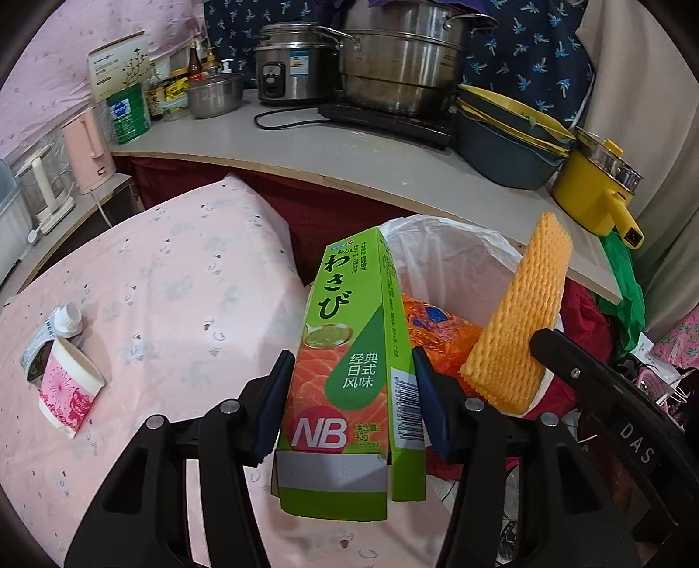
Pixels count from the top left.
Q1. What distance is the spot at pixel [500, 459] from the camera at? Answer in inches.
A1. It's 2.0 inches away.

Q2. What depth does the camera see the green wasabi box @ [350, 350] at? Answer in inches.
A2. 4.3 inches from the camera.

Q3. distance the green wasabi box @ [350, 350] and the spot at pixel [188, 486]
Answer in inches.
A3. Estimated: 7.0 inches.

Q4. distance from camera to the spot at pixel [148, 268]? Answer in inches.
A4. About 10.4 inches from the camera.

